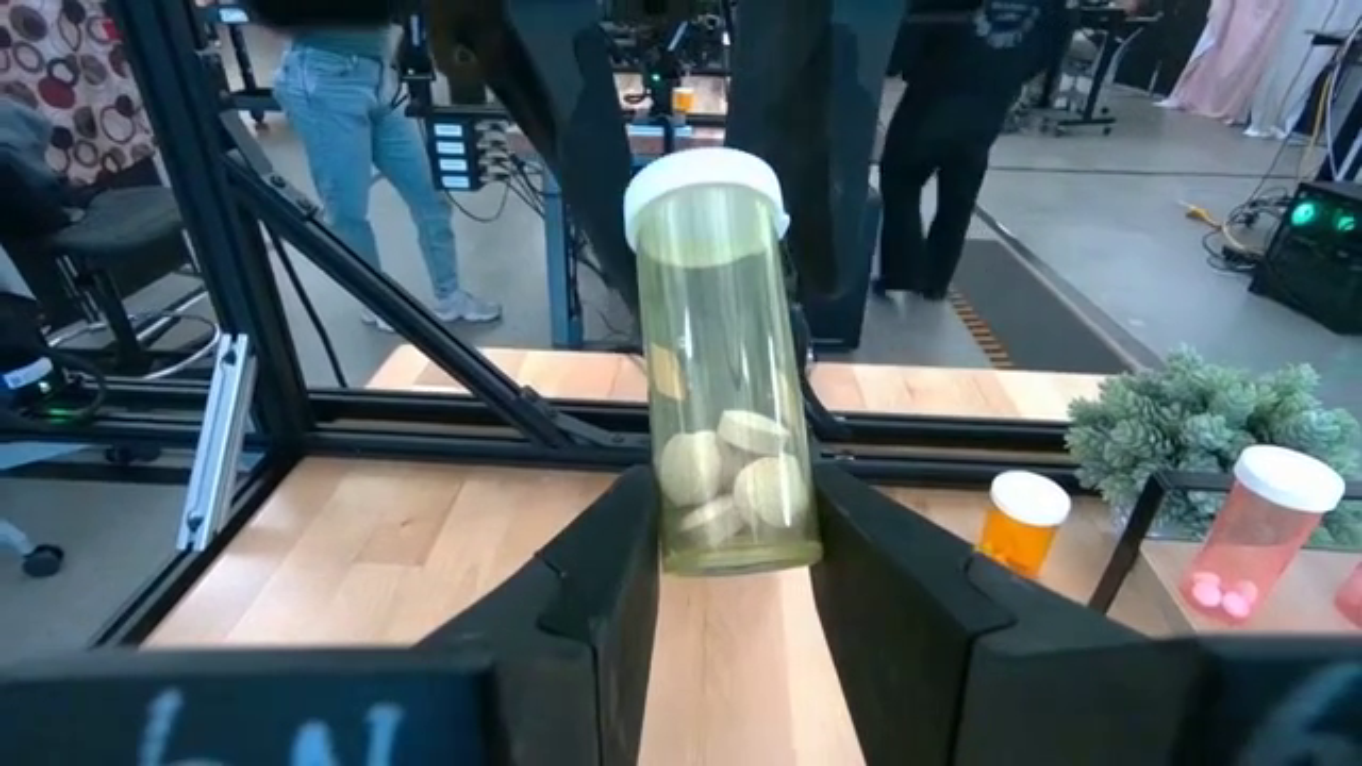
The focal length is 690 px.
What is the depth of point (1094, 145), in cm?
501.8
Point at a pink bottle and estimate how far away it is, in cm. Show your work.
Pixel: (1256, 530)
Opposite edges: (1220, 618), (1301, 454)
Apparent span = sqrt((1301 - 1220)^2 + (618 - 454)^2) = 183 px
Physical span ≈ 6.5 cm
Depth = focal length * physical span / apparent span = 690 * 6.5 / 183 = 24.5 cm
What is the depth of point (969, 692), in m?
0.065
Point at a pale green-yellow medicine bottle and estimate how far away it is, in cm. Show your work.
Pixel: (724, 364)
Opposite edges: (697, 150), (742, 571)
Apparent span = sqrt((742 - 697)^2 + (571 - 150)^2) = 423 px
Physical span ≈ 6.5 cm
Depth = focal length * physical span / apparent span = 690 * 6.5 / 423 = 10.6 cm
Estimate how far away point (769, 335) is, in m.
0.103
